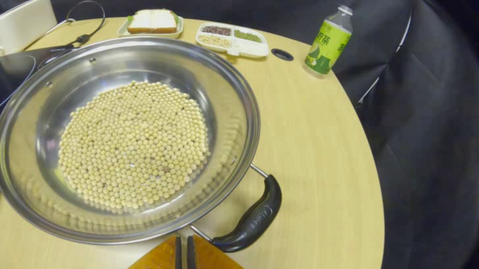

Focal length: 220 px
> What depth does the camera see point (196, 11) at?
0.594 m
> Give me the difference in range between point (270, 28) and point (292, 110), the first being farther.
0.324 m
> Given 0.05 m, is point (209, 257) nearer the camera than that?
no
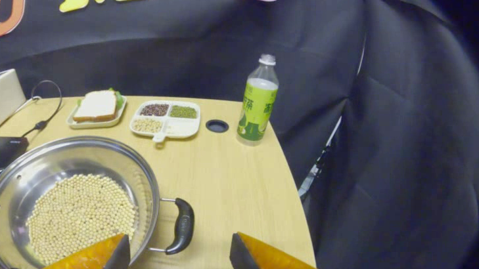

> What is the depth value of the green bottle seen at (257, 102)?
0.409 m
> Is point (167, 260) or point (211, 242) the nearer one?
point (167, 260)
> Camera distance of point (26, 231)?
0.149 m
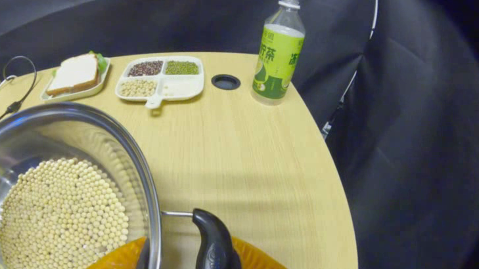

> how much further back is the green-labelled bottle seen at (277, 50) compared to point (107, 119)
0.147 m
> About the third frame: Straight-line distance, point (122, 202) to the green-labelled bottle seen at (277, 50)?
0.300 m
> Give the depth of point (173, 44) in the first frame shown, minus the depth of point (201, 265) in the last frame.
0.147 m
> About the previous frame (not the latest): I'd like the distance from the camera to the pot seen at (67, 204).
0.220 m
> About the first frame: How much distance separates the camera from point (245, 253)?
0.183 m
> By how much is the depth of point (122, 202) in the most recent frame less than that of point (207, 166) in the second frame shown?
0.230 m
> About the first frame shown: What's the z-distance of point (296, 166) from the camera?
0.271 m
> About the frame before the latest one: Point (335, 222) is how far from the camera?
0.738 m
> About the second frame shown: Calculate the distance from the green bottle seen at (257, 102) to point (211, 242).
0.293 m
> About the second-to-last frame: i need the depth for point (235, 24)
0.612 m
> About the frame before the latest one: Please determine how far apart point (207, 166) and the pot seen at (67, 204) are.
0.259 m
